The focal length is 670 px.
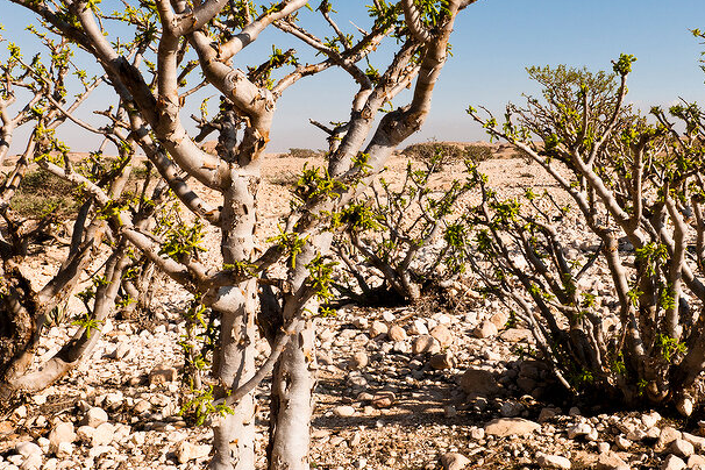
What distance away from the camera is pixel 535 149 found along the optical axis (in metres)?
4.14

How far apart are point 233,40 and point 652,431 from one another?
3.60 m

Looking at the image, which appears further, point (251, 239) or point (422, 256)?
point (422, 256)

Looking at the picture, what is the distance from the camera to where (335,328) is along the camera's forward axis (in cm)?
752

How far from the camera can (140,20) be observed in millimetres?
3577

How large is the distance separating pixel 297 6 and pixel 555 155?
1919mm

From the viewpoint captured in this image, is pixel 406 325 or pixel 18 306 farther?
pixel 406 325

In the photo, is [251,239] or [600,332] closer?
[251,239]

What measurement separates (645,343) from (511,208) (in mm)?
1321

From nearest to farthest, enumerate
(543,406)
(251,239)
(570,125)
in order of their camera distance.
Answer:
(251,239) → (570,125) → (543,406)

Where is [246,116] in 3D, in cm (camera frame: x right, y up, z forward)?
(-47, 53, 304)

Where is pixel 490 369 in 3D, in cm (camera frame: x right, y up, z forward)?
(123, -118, 595)

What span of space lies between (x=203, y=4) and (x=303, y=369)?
72.2 inches

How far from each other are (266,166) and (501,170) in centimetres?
933

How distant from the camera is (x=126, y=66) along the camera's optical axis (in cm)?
270

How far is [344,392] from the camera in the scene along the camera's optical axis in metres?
5.77

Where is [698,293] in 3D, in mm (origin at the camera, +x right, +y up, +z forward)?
(2426, -409, 4568)

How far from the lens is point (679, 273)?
4373 millimetres

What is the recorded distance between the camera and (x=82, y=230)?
5.18 metres

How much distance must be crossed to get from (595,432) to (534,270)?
120cm

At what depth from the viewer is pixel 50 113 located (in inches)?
214

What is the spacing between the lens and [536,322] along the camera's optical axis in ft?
16.9

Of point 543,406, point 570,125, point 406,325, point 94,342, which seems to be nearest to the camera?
point 570,125
